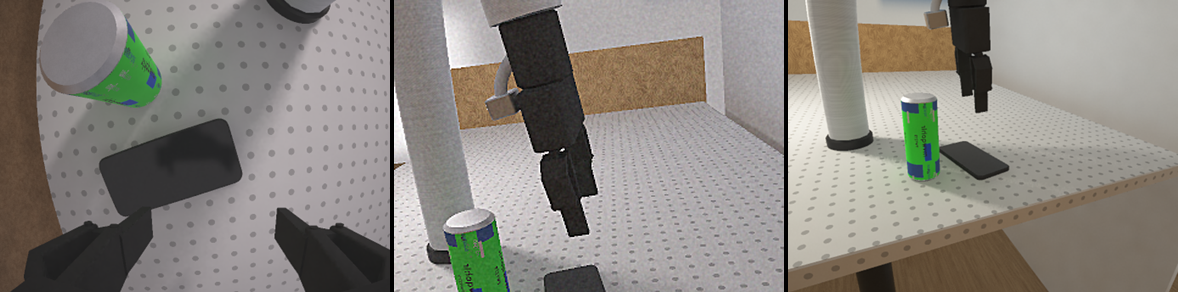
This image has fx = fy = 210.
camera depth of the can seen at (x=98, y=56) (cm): 9
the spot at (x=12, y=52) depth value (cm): 46
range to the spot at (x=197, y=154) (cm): 22
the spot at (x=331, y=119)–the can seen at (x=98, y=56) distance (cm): 25
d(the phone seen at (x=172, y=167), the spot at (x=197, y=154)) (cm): 3
